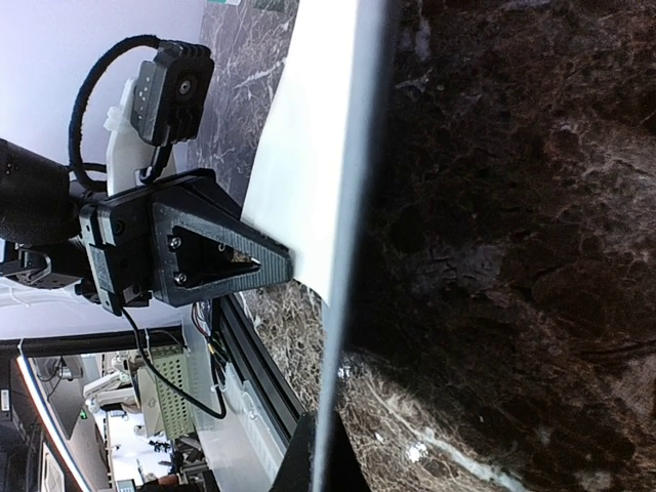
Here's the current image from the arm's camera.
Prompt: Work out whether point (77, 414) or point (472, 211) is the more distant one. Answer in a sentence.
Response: From the camera's viewpoint, the farther of point (77, 414) and point (472, 211) is point (77, 414).

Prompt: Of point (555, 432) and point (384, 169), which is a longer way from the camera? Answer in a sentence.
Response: Of point (555, 432) and point (384, 169), the one sitting further away is point (384, 169).

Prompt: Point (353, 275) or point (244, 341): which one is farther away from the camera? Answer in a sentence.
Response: In terms of distance to the camera, between point (353, 275) and point (244, 341) the larger belongs to point (244, 341).

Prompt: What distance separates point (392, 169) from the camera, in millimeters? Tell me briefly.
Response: From the lens, point (392, 169) is about 120 mm away.

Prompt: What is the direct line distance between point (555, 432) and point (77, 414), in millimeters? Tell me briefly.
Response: Point (555, 432) and point (77, 414) sit about 1191 mm from each other.

